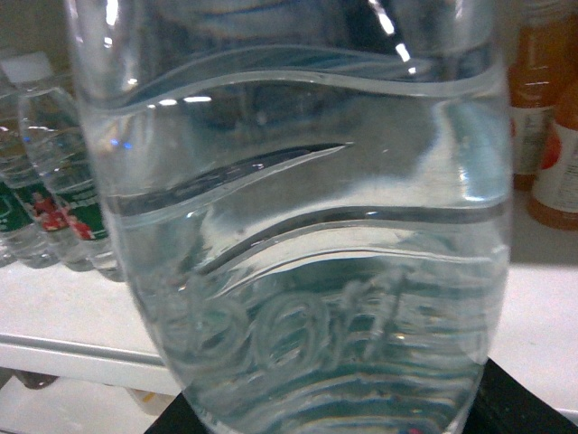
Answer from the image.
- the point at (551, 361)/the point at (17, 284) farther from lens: the point at (17, 284)
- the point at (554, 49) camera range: 0.324 m
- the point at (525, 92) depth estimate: 0.345 m
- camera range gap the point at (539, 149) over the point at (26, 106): 0.076 m
